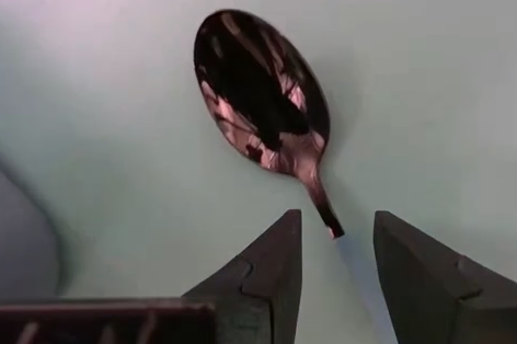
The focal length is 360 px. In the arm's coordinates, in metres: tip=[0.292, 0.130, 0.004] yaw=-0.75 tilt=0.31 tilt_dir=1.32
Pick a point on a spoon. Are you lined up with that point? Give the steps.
Spoon: at (263, 88)
Where the gripper would land: (340, 221)
Gap right in the image ~ -0.020 m
Gap up in the image ~ 0.041 m
Image right, in the arm's axes = (cos(yaw), sin(yaw)) = (cos(-0.75), sin(-0.75)) = (0.732, -0.682)
Image up, in the arm's axes = (-sin(yaw), cos(yaw)) = (0.682, 0.732)
Move = gap right * image right + gap up * image up = -0.020 * (0.732, -0.682) + 0.041 * (0.682, 0.732) = (0.013, 0.044) m
Goal = tip + move = (0.292, 0.130) + (0.013, 0.044) = (0.305, 0.174) m
Length of the move = sqrt(0.013**2 + 0.044**2) = 0.046 m
Lined up (within 0.02 m)? 0.046 >= 0.02, so no
